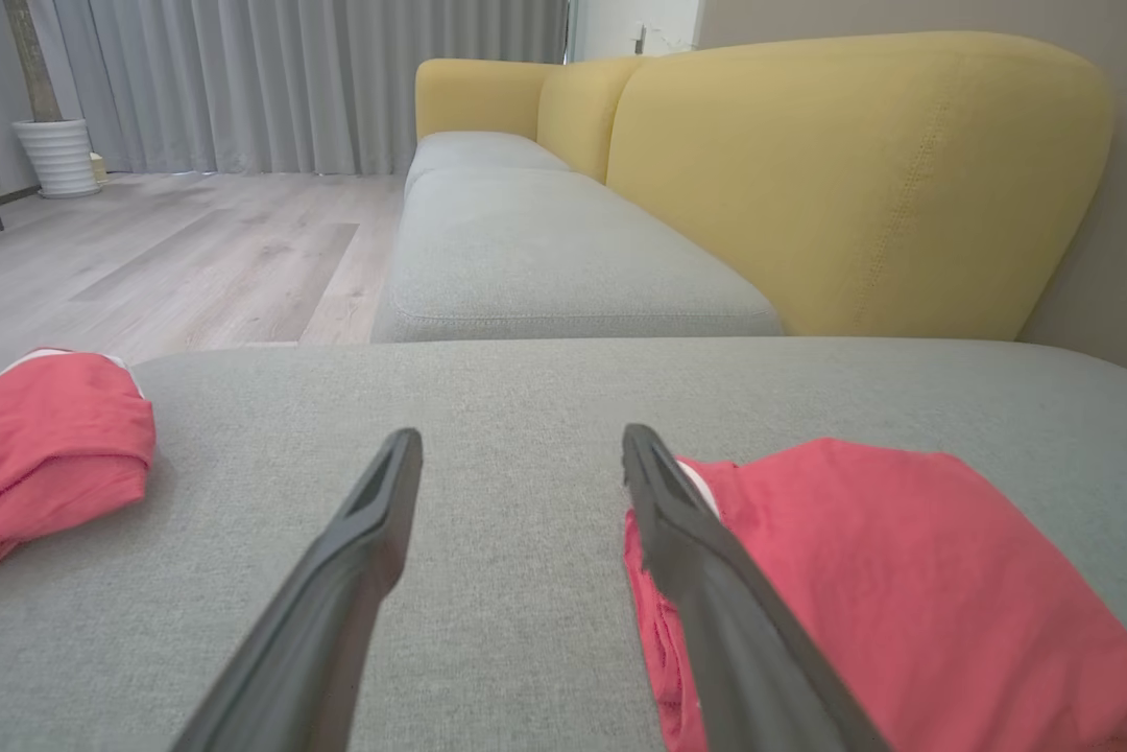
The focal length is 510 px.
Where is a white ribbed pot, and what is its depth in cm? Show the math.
Location: (56, 144)
Edges: (32, 163), (89, 150)
Apparent size = sqrt((89 - 32)**2 + (163 - 150)**2) = 58 px
Actual size ~ 28.1 cm
Distance = focal length * actual size / apparent size = 510 * 28.1 / 58 = 247.1 cm
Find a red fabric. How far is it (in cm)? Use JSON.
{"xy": [984, 656], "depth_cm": 19.3}
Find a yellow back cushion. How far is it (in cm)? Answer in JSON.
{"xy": [873, 165], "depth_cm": 60.9}
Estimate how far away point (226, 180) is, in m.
3.144
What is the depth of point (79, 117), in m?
3.040
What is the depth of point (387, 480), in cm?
8.7
